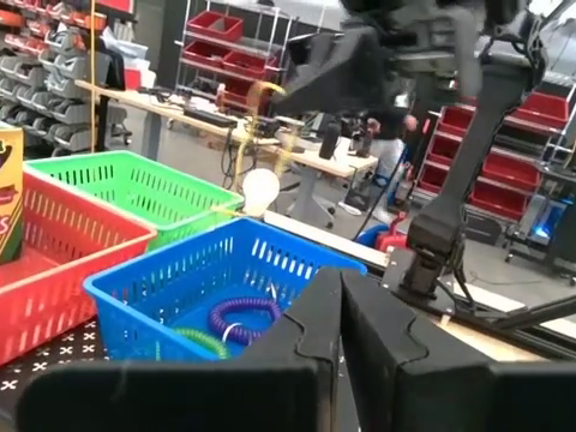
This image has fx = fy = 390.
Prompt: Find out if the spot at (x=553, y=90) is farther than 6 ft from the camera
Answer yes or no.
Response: yes

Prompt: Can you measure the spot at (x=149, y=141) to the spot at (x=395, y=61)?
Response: 9.0 ft

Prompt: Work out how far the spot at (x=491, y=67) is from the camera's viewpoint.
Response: 1.8 ft

